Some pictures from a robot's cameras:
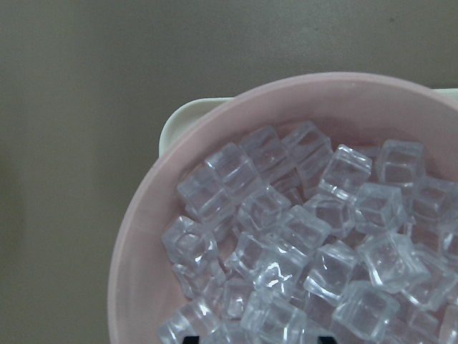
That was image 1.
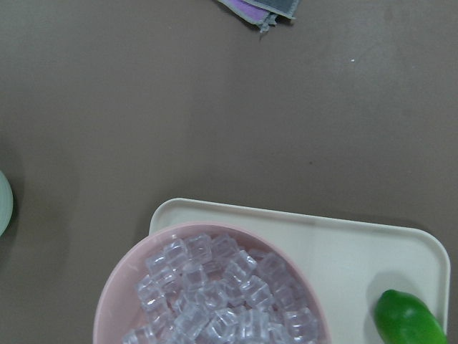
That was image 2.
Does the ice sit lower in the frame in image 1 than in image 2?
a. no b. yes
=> a
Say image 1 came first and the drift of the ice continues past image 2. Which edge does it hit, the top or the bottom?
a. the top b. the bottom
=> b
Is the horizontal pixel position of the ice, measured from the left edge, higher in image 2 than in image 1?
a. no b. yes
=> a
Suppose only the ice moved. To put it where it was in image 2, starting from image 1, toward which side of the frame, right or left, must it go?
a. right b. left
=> b
